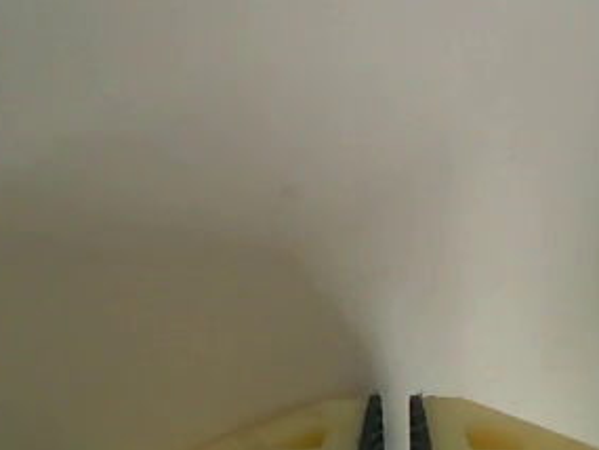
Say the depth of the surface at column 9, row 396.
=> approx. 7.7 centimeters
Say which is more distant from the camera: the surface at column 156, row 175 or the surface at column 576, row 108.
=> the surface at column 576, row 108
Estimate how far from the lens the surface at column 85, row 179 is.
=> approx. 7.6 centimeters
how far the surface at column 156, row 175 from the surface at column 85, row 179
=> approx. 0.7 centimeters
how far between the surface at column 291, row 177 and the surface at column 410, row 202
=> approx. 1.6 centimeters
Determine whether the surface at column 410, row 202 is located at a distance greater than 5 centimeters from the camera.
=> yep
